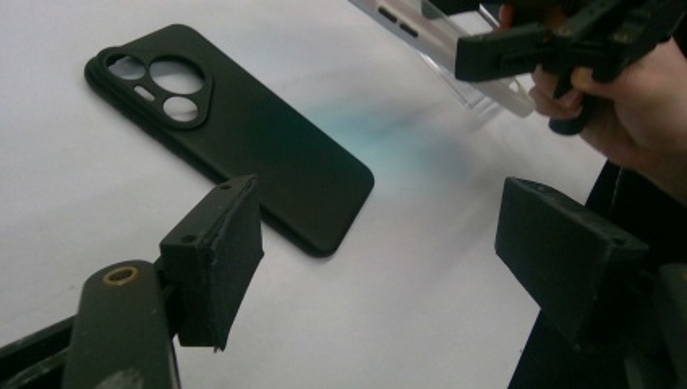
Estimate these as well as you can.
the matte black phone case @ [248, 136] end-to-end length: 16 cm
